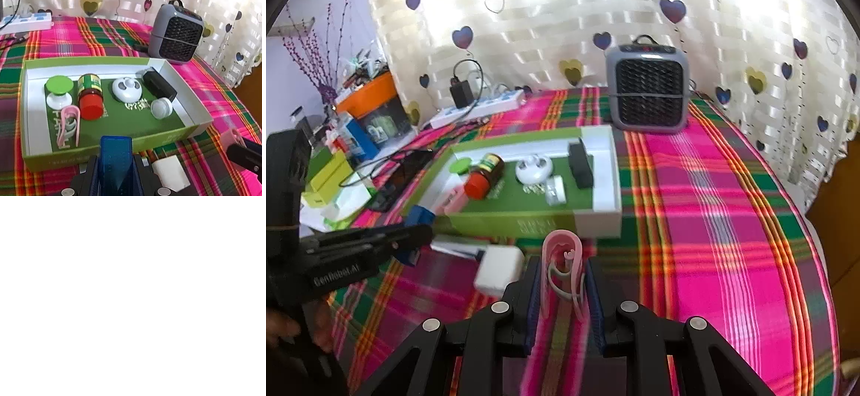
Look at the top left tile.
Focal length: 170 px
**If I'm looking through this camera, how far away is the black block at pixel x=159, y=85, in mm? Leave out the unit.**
249

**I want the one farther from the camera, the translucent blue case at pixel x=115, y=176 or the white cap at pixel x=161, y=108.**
white cap

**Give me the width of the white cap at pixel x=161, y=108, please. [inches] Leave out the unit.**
1.2

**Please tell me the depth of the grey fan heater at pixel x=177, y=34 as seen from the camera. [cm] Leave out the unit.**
29.7

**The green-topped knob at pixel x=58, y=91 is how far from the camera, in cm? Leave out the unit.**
18.4

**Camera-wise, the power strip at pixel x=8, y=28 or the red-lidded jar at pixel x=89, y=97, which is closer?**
red-lidded jar

